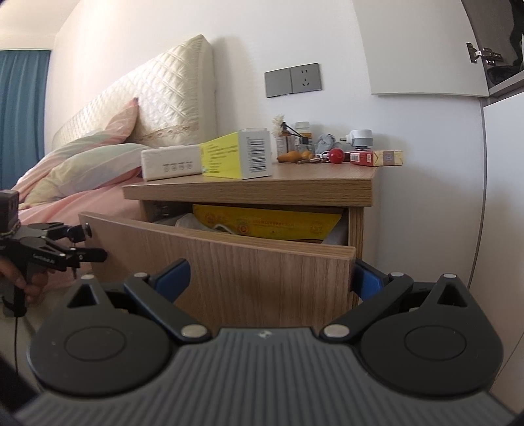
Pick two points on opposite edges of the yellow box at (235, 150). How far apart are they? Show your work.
Actual size: about 5.1 cm
Endpoints: (233, 133), (239, 178)
Apparent size = sqrt((239 - 233)^2 + (178 - 133)^2) = 45 px
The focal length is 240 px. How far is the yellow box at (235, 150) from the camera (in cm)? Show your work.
Depth = focal length * actual size / apparent size = 240 * 5.1 / 45 = 27.2 cm
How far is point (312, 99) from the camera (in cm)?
63.8
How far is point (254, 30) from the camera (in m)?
0.655
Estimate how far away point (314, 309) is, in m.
0.116
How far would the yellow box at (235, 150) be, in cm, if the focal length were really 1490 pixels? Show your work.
Depth = focal length * actual size / apparent size = 1490 * 5.1 / 45 = 168.9 cm
